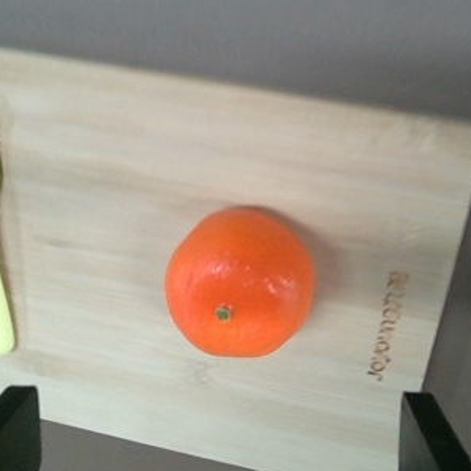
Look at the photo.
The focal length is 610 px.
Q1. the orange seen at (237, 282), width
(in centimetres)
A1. That'd be about 7.4 cm.

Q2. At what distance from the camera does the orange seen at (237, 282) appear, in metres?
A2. Roughly 0.288 m from the viewpoint.

